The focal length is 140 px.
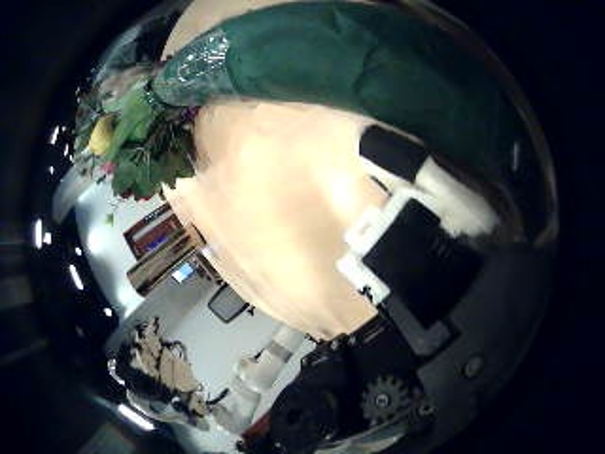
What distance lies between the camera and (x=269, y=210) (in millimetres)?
130

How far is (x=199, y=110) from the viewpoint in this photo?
10.6 cm

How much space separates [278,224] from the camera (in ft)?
0.43

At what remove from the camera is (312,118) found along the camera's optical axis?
0.213 feet

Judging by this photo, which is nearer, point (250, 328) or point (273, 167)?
point (273, 167)

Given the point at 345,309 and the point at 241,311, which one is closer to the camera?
the point at 345,309

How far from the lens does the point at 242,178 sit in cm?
12.6

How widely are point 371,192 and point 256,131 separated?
0.09 m

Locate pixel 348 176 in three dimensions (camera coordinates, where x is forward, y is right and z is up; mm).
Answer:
(73, 27, 25)

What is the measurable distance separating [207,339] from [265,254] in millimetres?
2695

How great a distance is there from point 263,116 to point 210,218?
23.3cm

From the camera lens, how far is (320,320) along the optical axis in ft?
0.73

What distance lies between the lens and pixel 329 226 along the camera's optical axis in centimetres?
9.9

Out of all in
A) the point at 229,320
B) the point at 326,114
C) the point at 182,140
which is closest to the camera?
the point at 326,114

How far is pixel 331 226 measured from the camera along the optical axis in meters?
0.10

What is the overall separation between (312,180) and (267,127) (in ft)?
0.15

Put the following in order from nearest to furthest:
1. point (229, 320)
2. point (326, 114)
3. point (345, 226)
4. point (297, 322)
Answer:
1. point (326, 114)
2. point (345, 226)
3. point (297, 322)
4. point (229, 320)

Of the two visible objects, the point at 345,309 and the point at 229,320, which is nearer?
the point at 345,309

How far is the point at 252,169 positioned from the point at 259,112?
4.6 cm

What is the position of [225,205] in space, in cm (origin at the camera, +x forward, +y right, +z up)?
(17.8, -9.6, 2.5)

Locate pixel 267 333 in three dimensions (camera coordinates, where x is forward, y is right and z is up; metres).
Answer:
(1.786, -0.463, -1.648)

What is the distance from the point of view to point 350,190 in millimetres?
77

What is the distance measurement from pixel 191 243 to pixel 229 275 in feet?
0.59
